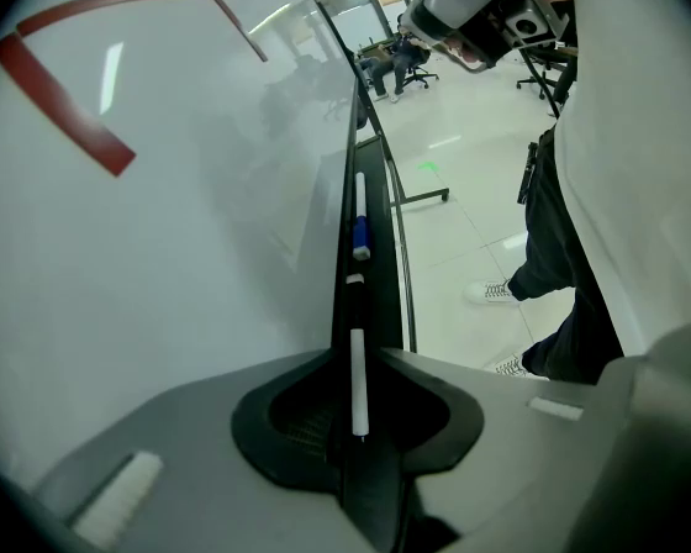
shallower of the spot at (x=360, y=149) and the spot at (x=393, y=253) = spot at (x=393, y=253)
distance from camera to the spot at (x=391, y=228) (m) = 0.15
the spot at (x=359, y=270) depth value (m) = 0.15
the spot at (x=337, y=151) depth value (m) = 0.19
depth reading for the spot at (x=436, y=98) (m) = 1.71
